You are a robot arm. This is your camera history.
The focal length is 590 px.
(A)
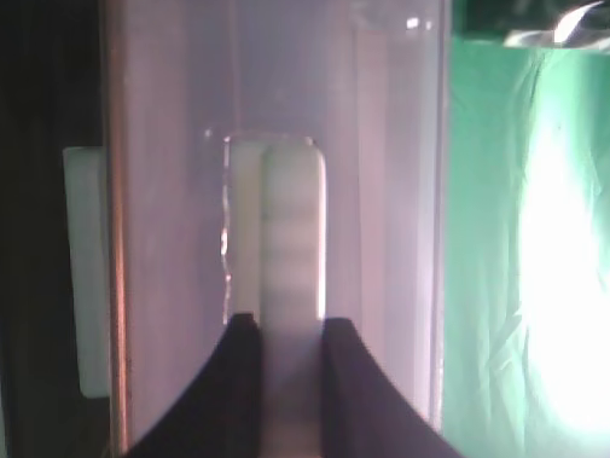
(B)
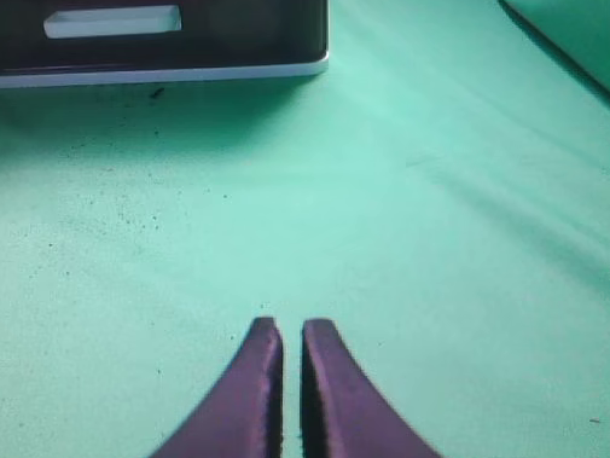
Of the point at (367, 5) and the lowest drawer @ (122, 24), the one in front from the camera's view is the lowest drawer @ (122, 24).
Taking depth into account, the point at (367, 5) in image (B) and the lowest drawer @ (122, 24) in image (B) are 0.26 m apart.
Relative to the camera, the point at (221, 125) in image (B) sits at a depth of 0.44 m.
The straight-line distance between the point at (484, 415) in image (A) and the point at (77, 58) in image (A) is 0.45 m.
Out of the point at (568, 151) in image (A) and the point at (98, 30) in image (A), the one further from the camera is the point at (568, 151) in image (A).
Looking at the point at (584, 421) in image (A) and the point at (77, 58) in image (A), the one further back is the point at (584, 421) in image (A).
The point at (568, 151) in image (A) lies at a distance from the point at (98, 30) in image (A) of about 0.39 m.
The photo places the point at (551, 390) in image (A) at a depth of 0.53 m.
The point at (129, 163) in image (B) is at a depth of 0.41 m.
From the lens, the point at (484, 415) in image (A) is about 0.54 m away.
